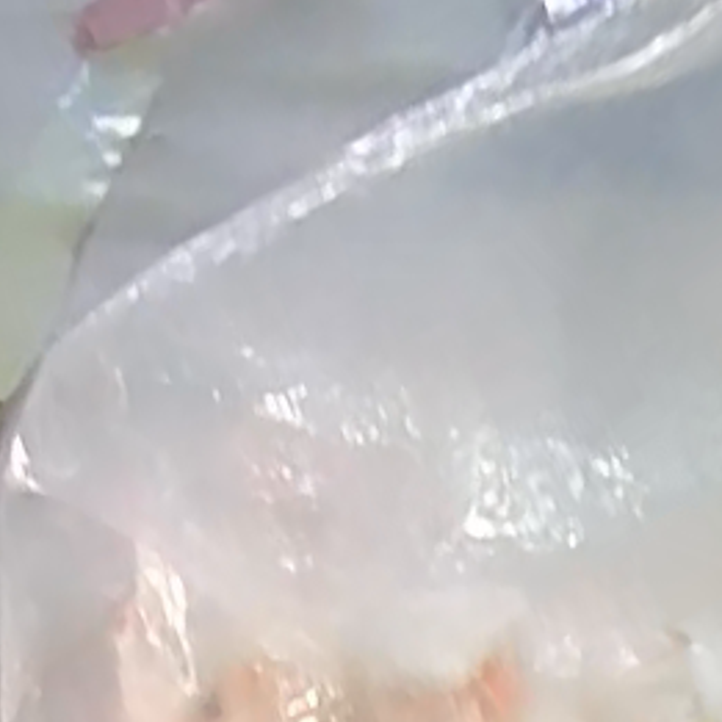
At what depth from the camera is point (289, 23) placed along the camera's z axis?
76.5cm

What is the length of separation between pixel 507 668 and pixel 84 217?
1.144ft

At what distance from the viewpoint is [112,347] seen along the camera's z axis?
33.3 centimetres

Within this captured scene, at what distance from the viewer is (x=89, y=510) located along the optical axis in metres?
0.33

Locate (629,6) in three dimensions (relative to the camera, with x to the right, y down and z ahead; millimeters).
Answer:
(64, -84, 371)

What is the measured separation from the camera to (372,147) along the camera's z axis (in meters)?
0.39

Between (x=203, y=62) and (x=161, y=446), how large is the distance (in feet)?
1.42

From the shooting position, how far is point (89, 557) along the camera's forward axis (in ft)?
1.07

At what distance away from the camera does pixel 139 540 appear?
1.069 ft

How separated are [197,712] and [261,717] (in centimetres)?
1.5

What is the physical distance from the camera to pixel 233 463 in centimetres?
31.9

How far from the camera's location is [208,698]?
0.33 meters

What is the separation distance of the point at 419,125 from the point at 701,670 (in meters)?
0.15

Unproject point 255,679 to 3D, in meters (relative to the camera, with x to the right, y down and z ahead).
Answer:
(-0.022, 0.068, 0.325)

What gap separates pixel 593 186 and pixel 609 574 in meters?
0.13

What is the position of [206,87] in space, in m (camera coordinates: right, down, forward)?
(-0.072, -0.127, 0.727)

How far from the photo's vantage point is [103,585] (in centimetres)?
32.6
